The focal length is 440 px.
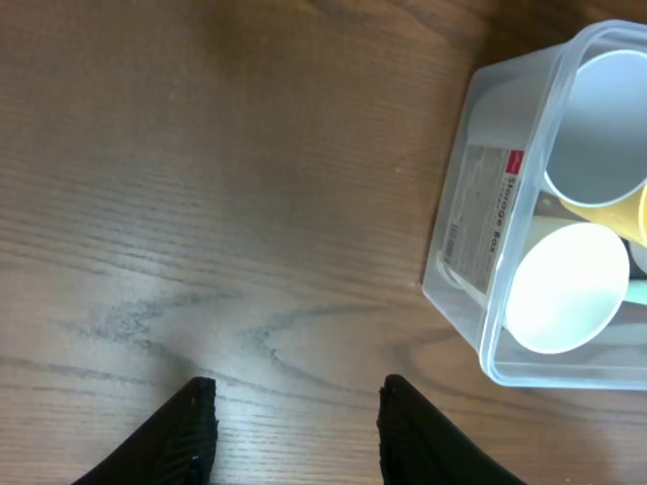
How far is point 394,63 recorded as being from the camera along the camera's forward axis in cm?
27.9

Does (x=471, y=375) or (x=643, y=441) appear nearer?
(x=471, y=375)

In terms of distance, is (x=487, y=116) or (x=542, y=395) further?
(x=542, y=395)

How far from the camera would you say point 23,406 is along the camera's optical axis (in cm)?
27.7

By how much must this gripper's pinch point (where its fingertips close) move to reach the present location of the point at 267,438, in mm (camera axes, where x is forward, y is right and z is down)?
(239, -35, 117)

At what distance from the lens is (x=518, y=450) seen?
1.331ft

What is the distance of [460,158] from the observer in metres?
0.29

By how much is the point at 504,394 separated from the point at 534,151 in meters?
0.24

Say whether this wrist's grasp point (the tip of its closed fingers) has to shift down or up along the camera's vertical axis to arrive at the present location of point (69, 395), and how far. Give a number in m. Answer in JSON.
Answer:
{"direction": "down", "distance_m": 0.070}

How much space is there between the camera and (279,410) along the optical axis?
32.9 centimetres

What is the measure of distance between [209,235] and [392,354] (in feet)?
0.55

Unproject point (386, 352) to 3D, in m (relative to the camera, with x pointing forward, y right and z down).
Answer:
(0.339, 0.047, 0.084)

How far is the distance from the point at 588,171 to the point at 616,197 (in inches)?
0.87

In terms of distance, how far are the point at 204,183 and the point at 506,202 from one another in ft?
0.56

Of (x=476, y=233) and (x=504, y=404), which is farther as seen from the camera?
(x=504, y=404)

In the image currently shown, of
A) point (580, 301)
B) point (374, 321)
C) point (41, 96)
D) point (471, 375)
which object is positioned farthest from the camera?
point (471, 375)

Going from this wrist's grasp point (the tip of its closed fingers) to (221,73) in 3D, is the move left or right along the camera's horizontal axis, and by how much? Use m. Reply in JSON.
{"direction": "left", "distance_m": 0.051}

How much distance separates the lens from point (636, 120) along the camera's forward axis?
247 mm

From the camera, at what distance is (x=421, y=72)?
0.935 ft

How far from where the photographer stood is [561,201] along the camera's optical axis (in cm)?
25.5

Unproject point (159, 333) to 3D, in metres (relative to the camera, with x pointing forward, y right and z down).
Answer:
(0.288, -0.111, 0.061)

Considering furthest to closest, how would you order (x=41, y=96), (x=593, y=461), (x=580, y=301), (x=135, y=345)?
(x=593, y=461) > (x=135, y=345) > (x=580, y=301) > (x=41, y=96)

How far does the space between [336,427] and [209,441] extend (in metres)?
0.27

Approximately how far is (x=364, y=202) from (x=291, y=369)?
0.13m

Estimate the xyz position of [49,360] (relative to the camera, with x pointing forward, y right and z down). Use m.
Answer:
(0.273, -0.181, 0.078)

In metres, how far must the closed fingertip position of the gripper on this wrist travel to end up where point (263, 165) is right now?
0.20

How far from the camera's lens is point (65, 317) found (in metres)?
0.27
